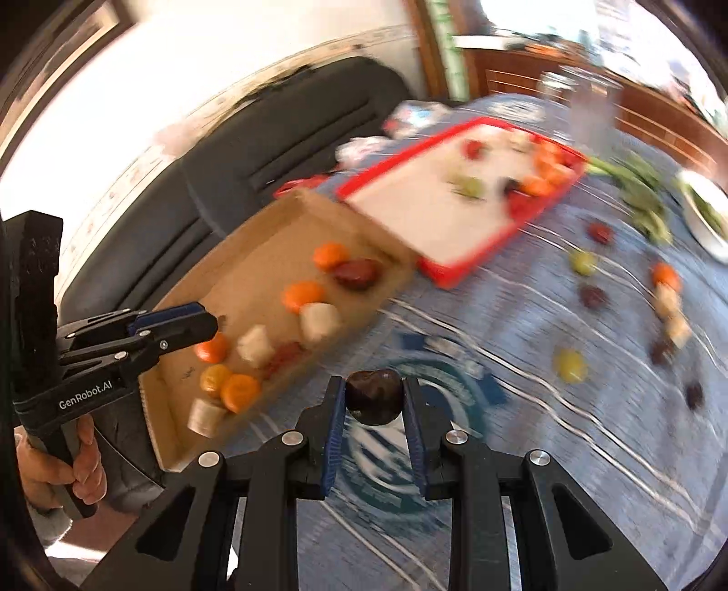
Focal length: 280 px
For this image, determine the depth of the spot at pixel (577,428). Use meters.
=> Estimated at 0.15 meters.
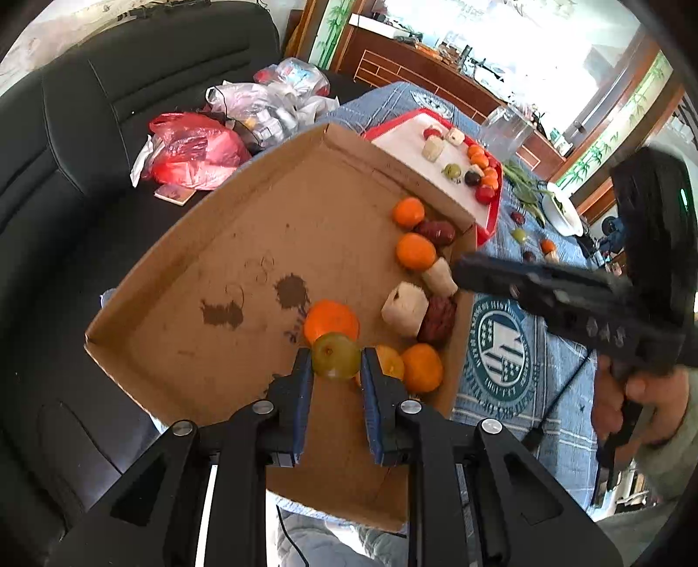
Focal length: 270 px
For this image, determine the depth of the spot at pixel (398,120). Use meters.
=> Estimated at 0.37 meters.
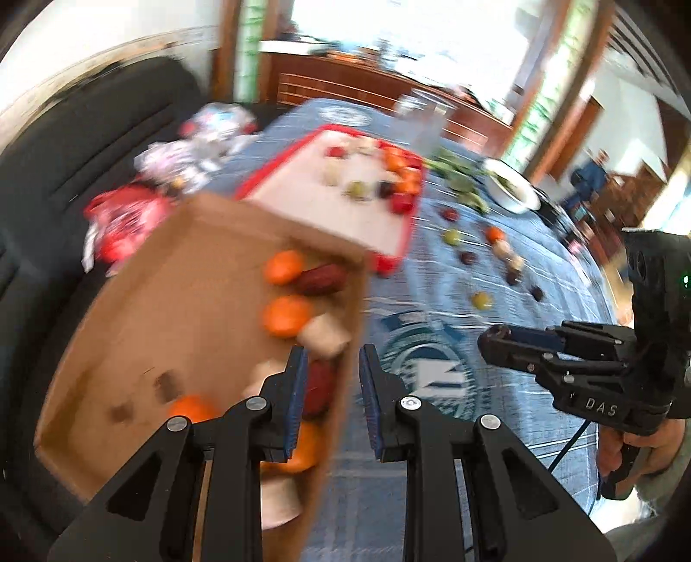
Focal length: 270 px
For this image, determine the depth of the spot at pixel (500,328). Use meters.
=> Estimated at 0.16 meters.
